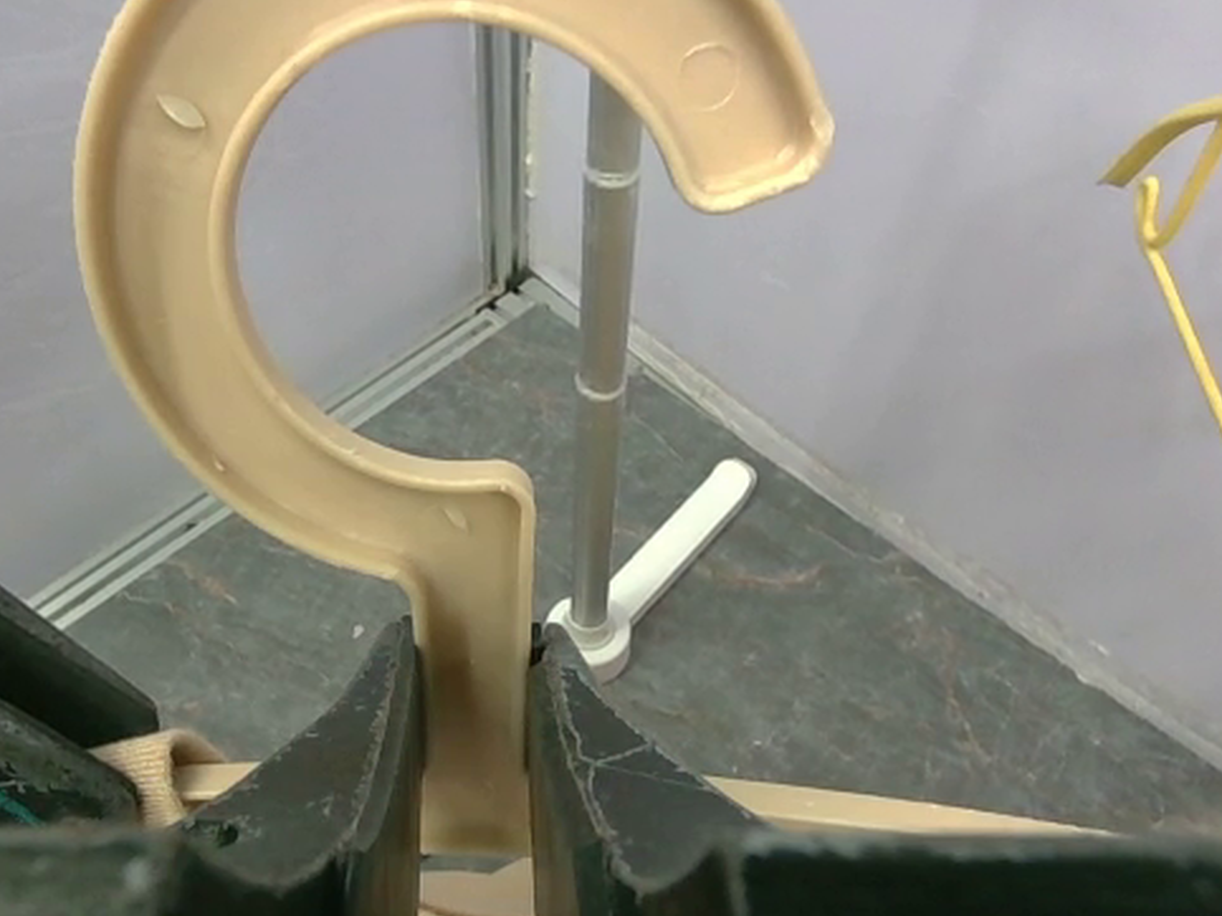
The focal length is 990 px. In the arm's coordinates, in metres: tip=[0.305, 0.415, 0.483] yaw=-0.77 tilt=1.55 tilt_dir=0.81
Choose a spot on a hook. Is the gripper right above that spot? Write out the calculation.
Hook: pixel (234, 13)
Where the gripper would land: (478, 653)
Gap right in the picture ~ -0.021 m
Gap up in the picture ~ 0.019 m
Picture right, in the arm's axes = (cos(yaw), sin(yaw)) = (cos(-0.77), sin(-0.77)) = (0.718, -0.696)
Picture up, in the arm's axes = (-sin(yaw), cos(yaw)) = (0.696, 0.718)
Move = gap right * picture right + gap up * picture up = -0.021 * (0.718, -0.696) + 0.019 * (0.696, 0.718) = (-0.002, 0.028) m
Target = tip + move = (0.305, 0.415) + (-0.002, 0.028) = (0.303, 0.443) m
Distance to move = sqrt((-0.002)**2 + 0.028**2) = 0.028 m
Lined up (within 0.02 m)? 0.028 >= 0.02, so no
